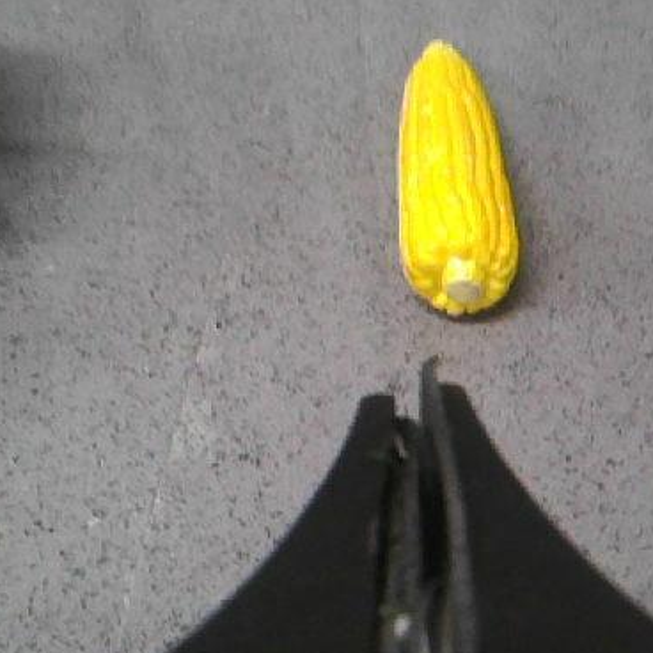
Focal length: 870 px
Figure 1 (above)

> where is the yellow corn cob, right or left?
right
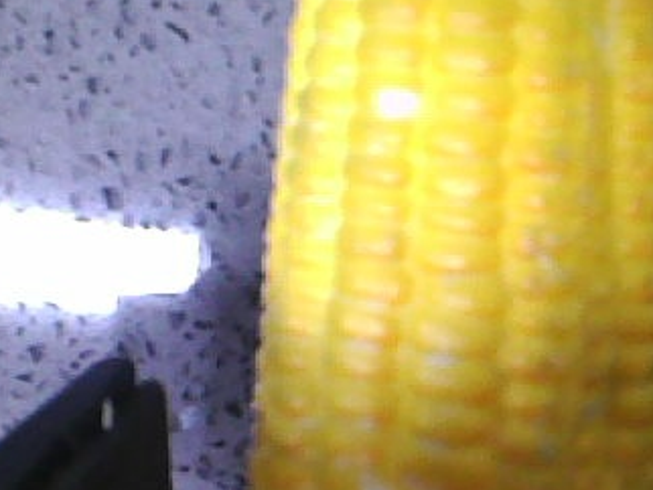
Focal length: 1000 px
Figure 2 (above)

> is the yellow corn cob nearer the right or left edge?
right
